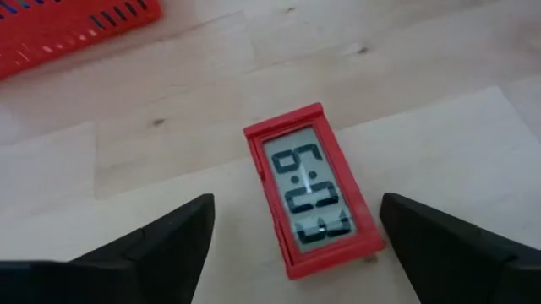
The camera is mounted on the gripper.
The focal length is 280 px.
Prompt: Getting the small red clock at pixel x=327, y=235 to the red basket at pixel x=32, y=17 means moving it which way on screen, right or left?
Response: Left.

Prompt: The small red clock at pixel x=327, y=235 stays put; to reach it, must the red basket at pixel x=32, y=17 move farther from the camera or closer to it?
Response: Closer.

Prompt: Image-space vertical direction needed to move the small red clock at pixel x=327, y=235 onto the red basket at pixel x=32, y=17: up or down?
Response: Up.

